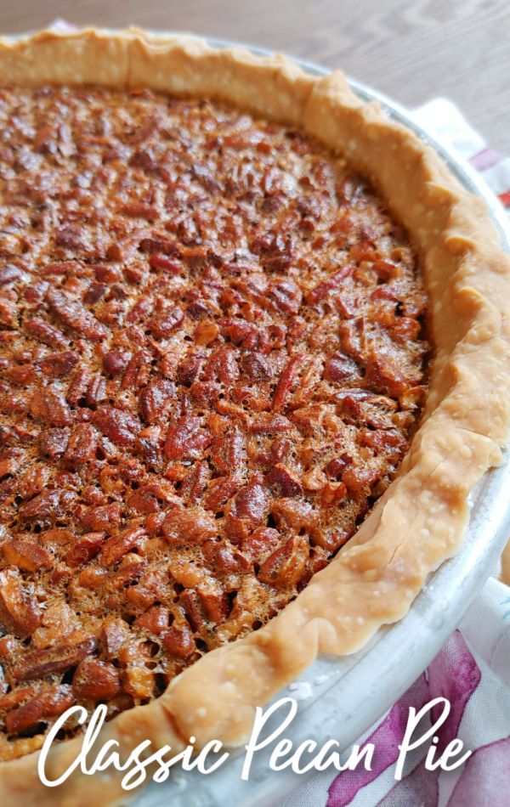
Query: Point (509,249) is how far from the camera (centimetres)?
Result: I'd estimate 29.8 cm.
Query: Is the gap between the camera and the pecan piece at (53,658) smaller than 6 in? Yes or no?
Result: No
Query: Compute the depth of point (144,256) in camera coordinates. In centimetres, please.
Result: I'd say 31.0 cm.
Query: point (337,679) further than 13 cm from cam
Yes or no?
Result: Yes
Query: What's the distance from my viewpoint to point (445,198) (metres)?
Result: Point (445,198) sits about 0.306 m away.
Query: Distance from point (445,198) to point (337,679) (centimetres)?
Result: Around 14.3 cm.
